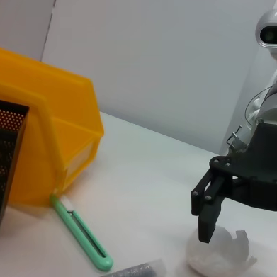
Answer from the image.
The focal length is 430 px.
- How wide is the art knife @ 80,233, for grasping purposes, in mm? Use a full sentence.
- The real width of the art knife @ 80,233 is roughly 16 millimetres.
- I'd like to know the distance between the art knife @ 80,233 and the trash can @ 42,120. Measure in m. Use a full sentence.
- The direct distance between the art knife @ 80,233 and the trash can @ 42,120 works out to 0.113 metres.
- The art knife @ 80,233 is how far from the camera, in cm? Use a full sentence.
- The z-distance from the camera to the art knife @ 80,233 is 41.1 centimetres.
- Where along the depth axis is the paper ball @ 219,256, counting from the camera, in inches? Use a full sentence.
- The paper ball @ 219,256 lies at roughly 16.7 inches from the camera.
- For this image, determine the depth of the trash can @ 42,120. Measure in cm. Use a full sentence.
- The trash can @ 42,120 sits 40.4 centimetres from the camera.
